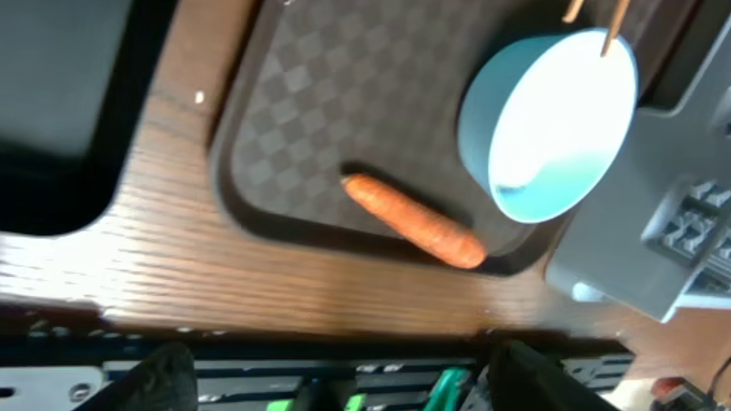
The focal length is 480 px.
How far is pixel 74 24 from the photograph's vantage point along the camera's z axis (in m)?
0.18

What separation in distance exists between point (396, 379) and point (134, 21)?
30.2 centimetres

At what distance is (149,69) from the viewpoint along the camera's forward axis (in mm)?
187

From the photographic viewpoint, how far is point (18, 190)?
19.2cm

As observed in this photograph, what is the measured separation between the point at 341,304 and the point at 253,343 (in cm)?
6.5

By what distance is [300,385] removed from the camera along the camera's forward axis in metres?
0.32

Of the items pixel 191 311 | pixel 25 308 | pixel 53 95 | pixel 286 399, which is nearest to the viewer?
pixel 53 95

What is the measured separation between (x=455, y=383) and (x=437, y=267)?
12.4cm

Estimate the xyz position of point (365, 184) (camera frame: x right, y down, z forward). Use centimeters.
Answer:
(0.0, -1.2, 27.8)

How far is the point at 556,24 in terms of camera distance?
31.6 cm

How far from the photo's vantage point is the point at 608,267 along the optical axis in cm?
40.3

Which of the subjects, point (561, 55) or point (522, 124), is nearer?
point (561, 55)

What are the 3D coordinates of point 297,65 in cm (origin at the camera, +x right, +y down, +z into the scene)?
(-3.5, -7.1, 23.9)

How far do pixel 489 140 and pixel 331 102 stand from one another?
0.295 feet

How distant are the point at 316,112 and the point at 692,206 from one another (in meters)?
0.29

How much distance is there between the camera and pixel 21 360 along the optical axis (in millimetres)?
214

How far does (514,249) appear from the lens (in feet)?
1.32

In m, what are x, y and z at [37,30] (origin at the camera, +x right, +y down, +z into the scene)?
(-0.129, -0.069, 0.178)

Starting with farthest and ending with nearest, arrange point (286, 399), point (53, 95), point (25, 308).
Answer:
point (286, 399)
point (25, 308)
point (53, 95)

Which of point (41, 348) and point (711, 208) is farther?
point (711, 208)

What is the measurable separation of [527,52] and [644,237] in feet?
0.66

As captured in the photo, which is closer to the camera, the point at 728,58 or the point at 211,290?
the point at 211,290

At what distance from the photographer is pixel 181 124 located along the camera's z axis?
0.739 ft
